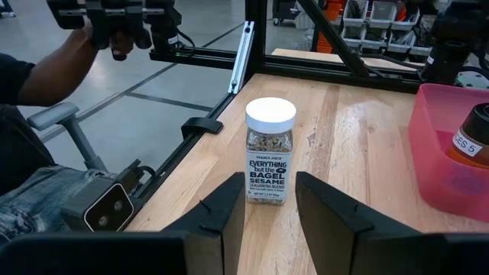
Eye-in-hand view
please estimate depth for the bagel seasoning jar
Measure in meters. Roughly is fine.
0.22 m
